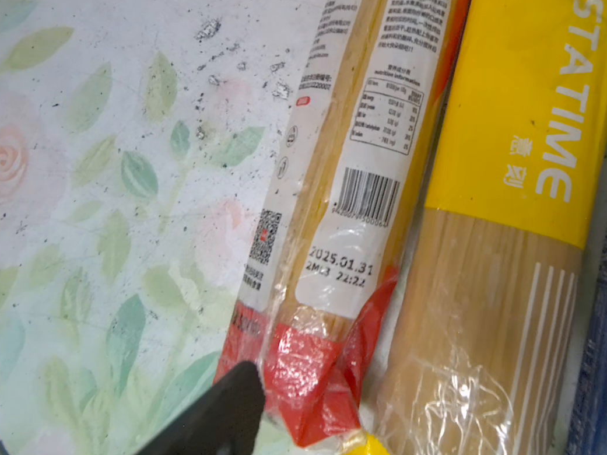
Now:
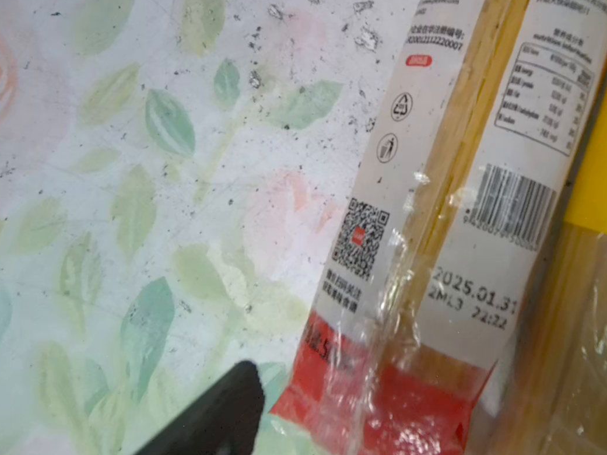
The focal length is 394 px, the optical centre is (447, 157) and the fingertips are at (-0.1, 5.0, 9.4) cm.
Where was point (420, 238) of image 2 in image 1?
[301, 228]
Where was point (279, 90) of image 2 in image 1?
[218, 139]
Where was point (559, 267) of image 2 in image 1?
[417, 241]
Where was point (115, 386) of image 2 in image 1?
[102, 385]
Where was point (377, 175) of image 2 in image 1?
[275, 188]
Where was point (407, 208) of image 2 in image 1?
[292, 208]
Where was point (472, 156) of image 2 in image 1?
[336, 163]
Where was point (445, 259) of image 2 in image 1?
[317, 240]
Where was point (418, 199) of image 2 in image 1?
[299, 200]
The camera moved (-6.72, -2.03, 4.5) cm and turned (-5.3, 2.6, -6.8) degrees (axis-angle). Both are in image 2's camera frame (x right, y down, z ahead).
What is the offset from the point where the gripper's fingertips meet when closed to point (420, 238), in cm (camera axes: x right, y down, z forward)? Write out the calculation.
Same point in image 1: (301, 228)
Lens distortion: small
Corrected for the turn = (301, 228) rotated by (5.3, -2.6, 6.8) degrees = (277, 173)
Shift in x = 277 - 420 = -143 px
Pixels from centre = 277 - 447 = -170 px
Depth = (focal length × move right - pixels from centre × move ahead) / shift = (394 × (-6.72) - (-170) × 4.5) / (-143) = (-2647.68 - (-765)) / (-143) = -1882.68 / (-143) = 13.2 cm
Right of the camera ≈ -0.9 cm
Down from the camera ≈ 2.5 cm
From the fingertips = (right, down, depth) - fingertips = (-0.9, 2.5, 13.2) - (-0.1, 5.0, 9.4) = (-0.8, -2.5, 3.8) cm
Between the fingers? no
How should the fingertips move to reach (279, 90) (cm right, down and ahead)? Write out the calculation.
Same point in image 1: (218, 139)
Lens distortion: small
Corrected for the turn = (218, 139) rotated by (5.3, -2.6, 6.8) degrees = (197, 72)
Shift in x = 197 - 279 = -82 px
Pixels from centre = 197 - 447 = -250 px
Depth = (focal length × move right - pixels from centre × move ahead) / shift = (394 × (-6.72) - (-250) × 4.5) / (-82) = (-2647.68 - (-1125)) / (-82) = -1522.68 / (-82) = 18.6 cm
Right of the camera ≈ -8.0 cm
Down from the camera ≈ -3.0 cm
From the fingertips = (right, down, depth) - fingertips = (-8.0, -3.0, 18.6) - (-0.1, 5.0, 9.4) = (-7.9, -8.0, 9.2) cm
Between the fingers? no
